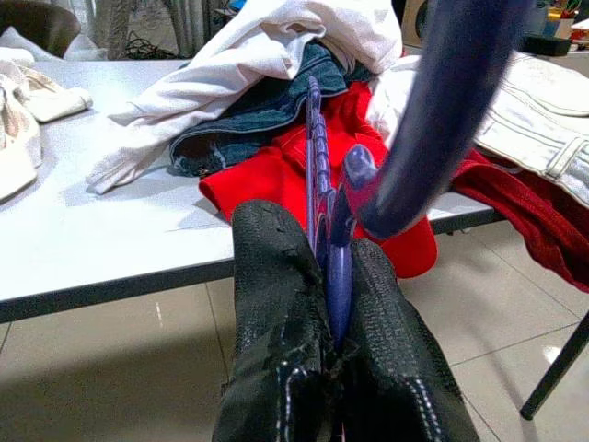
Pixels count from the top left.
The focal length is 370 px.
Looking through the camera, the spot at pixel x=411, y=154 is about 5.8 cm away.
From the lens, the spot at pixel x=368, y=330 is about 6.0 cm away.
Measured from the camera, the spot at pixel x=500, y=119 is 31.1 cm away.
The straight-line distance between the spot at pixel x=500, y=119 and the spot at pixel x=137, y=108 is 29.8 cm.
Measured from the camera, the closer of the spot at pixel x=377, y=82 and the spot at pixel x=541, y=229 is the spot at pixel x=541, y=229.
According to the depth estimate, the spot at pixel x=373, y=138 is 29.2 cm from the camera.
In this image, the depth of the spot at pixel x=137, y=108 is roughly 28.3 cm.
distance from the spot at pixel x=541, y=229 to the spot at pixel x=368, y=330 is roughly 29.9 cm
